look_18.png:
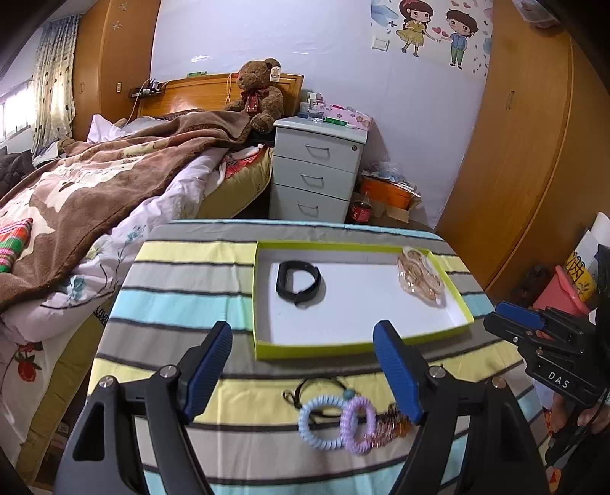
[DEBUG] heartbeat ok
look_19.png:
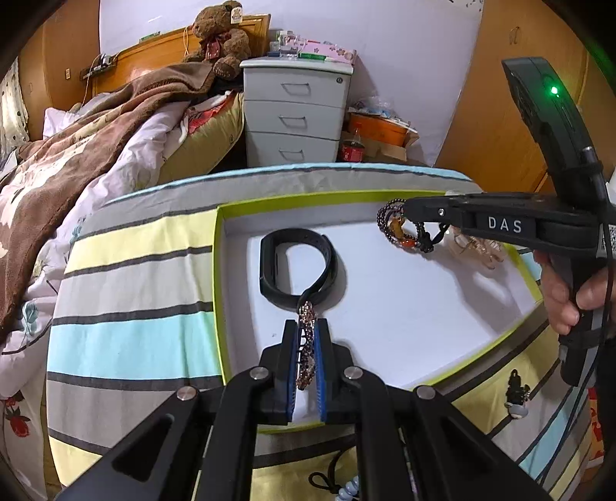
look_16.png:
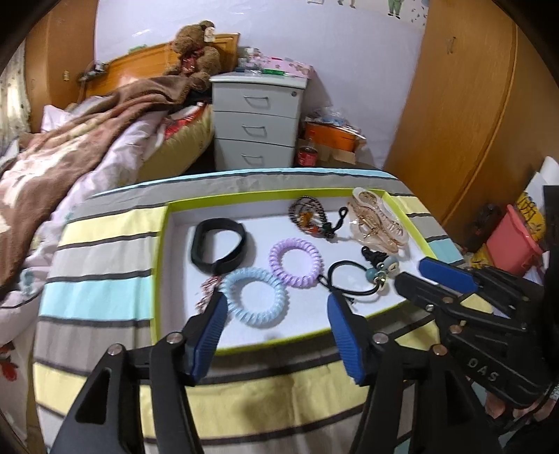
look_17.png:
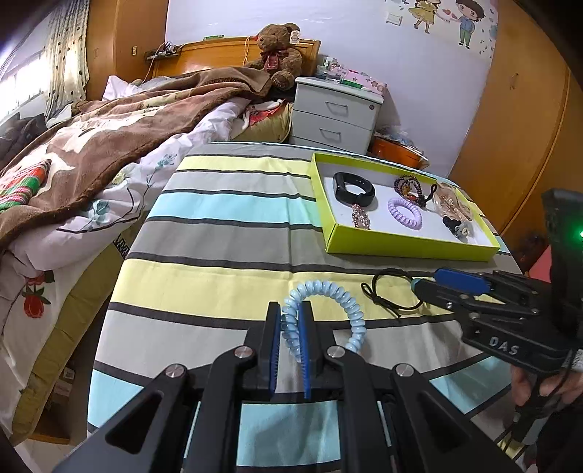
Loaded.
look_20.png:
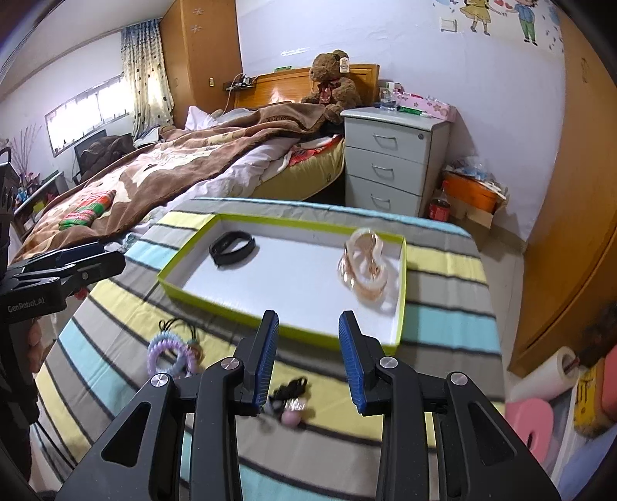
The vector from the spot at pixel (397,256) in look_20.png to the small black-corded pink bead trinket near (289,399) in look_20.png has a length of 21.5 cm.
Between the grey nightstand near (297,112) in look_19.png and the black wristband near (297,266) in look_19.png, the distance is 81.8 cm.
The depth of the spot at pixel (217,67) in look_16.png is 79.3 cm.
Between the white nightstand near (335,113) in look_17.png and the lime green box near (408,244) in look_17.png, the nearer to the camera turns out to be the lime green box.
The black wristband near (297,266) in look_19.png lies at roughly 17.6 cm from the camera.
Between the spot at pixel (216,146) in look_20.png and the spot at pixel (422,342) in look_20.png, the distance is 122.4 cm.
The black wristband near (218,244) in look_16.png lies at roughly 21.4 cm from the camera.
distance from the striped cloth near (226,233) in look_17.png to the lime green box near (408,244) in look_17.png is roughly 17.7 cm
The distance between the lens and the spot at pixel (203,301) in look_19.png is 15.3 cm.
